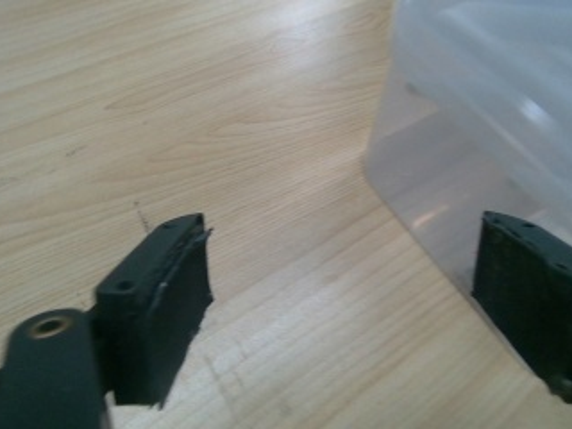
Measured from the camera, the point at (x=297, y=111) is 270 millimetres away.
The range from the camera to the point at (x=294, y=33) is 314 millimetres.
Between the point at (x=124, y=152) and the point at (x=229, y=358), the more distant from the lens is the point at (x=124, y=152).
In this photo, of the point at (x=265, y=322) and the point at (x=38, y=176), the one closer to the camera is the point at (x=265, y=322).
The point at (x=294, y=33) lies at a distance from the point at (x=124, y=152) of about 167 millimetres.
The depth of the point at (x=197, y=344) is 192 millimetres.
